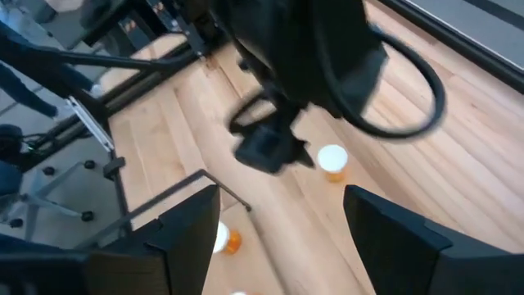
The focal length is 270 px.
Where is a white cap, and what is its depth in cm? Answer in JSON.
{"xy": [332, 158], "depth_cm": 40.9}
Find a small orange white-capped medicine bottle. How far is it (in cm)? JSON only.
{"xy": [228, 242], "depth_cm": 38.8}
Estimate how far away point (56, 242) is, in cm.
158.0
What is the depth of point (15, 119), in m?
2.215
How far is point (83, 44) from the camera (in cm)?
88.2
